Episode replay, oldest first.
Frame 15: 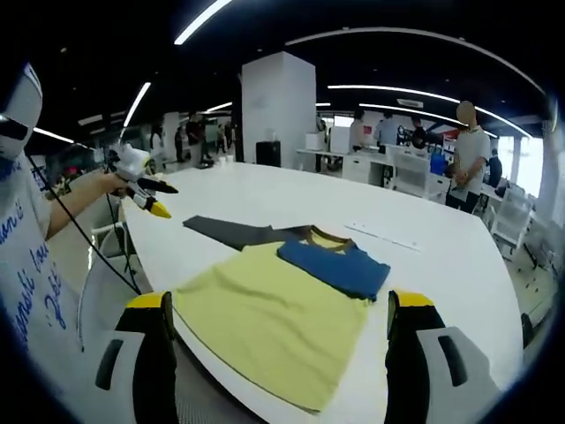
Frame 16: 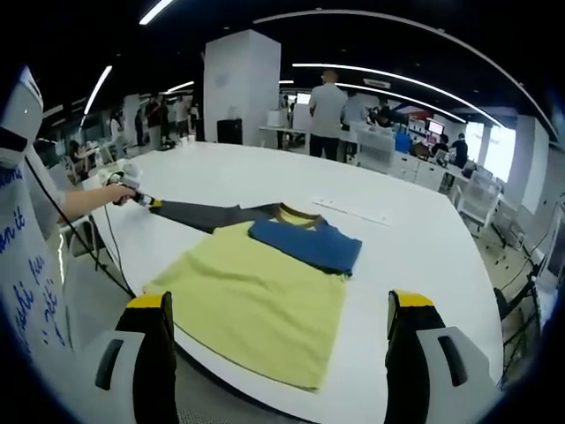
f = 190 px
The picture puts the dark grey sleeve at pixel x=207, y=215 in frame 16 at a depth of 0.5 m.
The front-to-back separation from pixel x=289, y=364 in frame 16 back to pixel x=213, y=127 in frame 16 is 2.8 m.
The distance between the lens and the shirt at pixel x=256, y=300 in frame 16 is 0.3 m.
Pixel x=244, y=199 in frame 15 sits 0.9 m from the camera.
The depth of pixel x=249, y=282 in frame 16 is 0.3 m.
